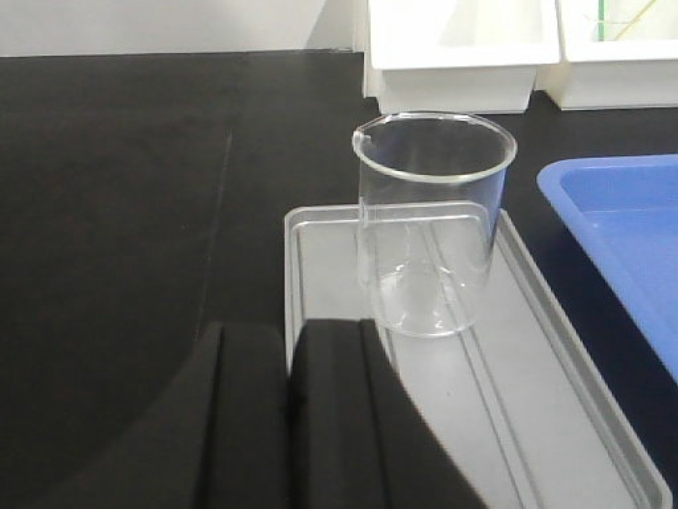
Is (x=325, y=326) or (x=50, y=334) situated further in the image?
(x=50, y=334)

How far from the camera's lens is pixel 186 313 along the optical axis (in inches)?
14.32

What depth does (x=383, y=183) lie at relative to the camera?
0.990ft

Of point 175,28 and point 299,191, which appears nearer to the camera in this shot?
point 299,191

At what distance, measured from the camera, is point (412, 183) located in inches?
11.56

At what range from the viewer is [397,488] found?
0.249 ft

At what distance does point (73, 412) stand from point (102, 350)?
41 mm

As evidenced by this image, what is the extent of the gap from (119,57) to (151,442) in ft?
2.385

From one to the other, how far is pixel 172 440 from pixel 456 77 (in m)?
0.525

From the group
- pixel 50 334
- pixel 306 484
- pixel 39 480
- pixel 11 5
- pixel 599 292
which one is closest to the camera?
pixel 306 484

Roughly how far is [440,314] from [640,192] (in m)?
0.193

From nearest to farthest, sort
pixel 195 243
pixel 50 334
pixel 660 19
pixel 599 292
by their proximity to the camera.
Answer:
1. pixel 50 334
2. pixel 599 292
3. pixel 195 243
4. pixel 660 19

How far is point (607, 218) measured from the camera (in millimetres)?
444

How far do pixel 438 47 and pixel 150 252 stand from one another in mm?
467

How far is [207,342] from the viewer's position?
0.107 m

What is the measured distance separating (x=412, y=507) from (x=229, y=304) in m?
0.306

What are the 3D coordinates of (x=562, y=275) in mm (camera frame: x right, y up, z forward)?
(130, -12, 397)

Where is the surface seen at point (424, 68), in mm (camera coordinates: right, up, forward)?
(70, 152, 535)

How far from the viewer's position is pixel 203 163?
511 mm

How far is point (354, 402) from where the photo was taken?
9.4cm

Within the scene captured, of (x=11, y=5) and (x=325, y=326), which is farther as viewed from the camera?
(x=11, y=5)

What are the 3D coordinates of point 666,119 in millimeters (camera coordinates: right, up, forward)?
(279, 116, 578)

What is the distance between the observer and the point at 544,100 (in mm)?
613
